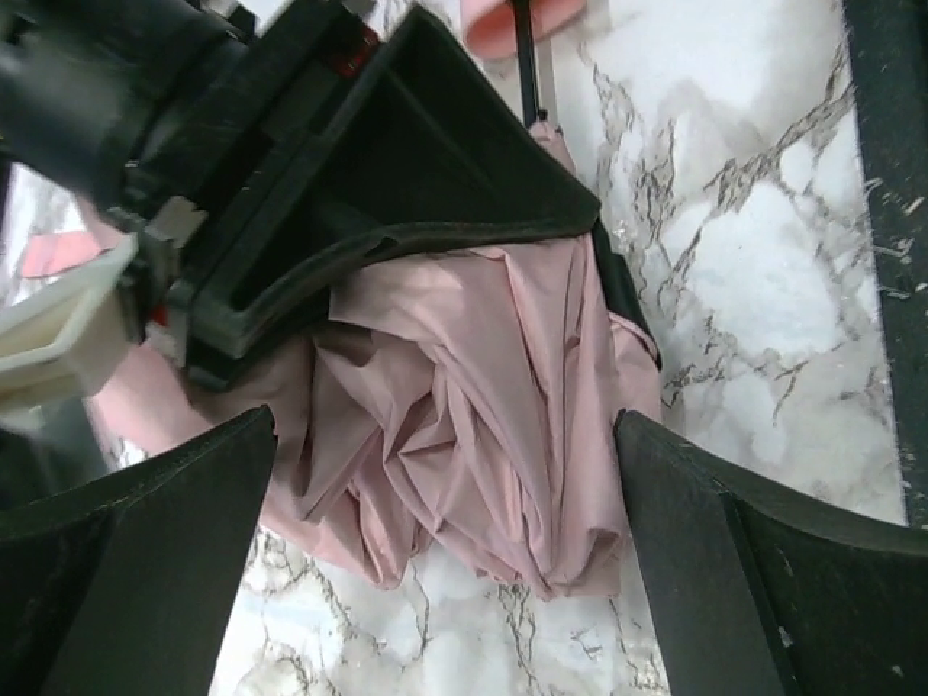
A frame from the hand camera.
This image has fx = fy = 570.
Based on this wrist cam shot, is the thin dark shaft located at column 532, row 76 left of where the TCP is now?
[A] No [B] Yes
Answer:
[A]
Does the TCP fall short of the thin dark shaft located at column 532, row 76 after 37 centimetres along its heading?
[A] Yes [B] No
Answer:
[B]
